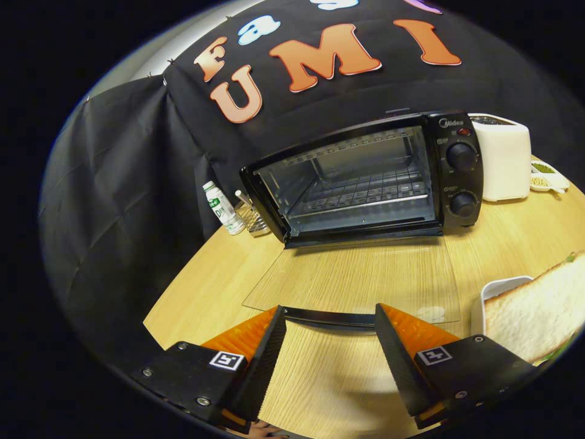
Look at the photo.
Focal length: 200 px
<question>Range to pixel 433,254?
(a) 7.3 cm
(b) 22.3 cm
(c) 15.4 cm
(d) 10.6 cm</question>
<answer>(b) 22.3 cm</answer>
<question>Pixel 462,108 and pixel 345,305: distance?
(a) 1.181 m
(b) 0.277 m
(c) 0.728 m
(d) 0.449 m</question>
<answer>(c) 0.728 m</answer>
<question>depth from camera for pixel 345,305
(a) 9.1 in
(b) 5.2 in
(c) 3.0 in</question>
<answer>(a) 9.1 in</answer>
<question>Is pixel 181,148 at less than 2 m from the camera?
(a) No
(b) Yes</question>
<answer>(b) Yes</answer>
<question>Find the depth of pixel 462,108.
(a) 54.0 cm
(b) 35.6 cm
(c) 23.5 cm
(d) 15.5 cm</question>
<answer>(b) 35.6 cm</answer>
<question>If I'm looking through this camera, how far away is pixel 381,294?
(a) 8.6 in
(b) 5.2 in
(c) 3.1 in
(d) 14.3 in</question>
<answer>(a) 8.6 in</answer>
